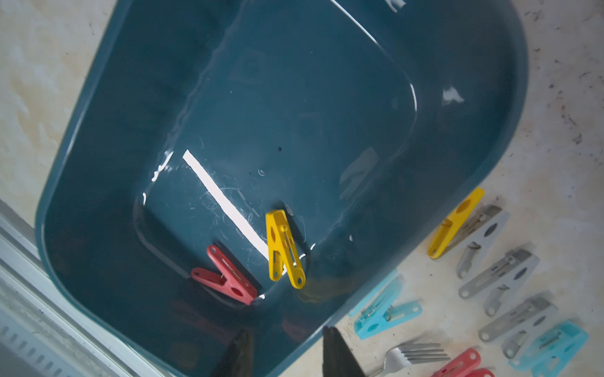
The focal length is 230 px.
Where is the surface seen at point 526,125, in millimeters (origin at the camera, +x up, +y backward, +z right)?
(39, -164, 147)

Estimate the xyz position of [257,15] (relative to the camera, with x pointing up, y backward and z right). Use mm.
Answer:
(102, -149, -29)

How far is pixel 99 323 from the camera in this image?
133 mm

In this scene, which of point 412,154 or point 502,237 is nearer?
point 412,154

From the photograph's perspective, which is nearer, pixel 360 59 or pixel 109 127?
pixel 109 127

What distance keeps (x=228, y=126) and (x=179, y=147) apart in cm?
4.2

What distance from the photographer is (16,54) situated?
16.3cm

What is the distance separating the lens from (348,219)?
17.5 centimetres

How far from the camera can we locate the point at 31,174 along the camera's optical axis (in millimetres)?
187

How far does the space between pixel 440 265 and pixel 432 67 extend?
0.138 meters

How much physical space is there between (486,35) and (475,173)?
5.3 centimetres

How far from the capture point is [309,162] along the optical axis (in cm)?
17.1

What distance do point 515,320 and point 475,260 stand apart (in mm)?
66

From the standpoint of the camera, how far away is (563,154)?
0.549ft

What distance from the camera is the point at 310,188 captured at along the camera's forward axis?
17.6 centimetres

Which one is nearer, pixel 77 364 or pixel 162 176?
pixel 162 176

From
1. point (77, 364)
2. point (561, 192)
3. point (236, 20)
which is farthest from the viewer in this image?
point (77, 364)

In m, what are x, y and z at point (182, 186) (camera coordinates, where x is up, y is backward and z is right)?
(0.002, -0.180, -0.095)

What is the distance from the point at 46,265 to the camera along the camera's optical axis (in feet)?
0.398

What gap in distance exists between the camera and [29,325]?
231 millimetres

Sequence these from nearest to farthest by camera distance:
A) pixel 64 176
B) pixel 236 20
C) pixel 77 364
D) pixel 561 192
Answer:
pixel 64 176
pixel 236 20
pixel 561 192
pixel 77 364

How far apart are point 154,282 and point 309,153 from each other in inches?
5.71

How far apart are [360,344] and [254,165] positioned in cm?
18.2
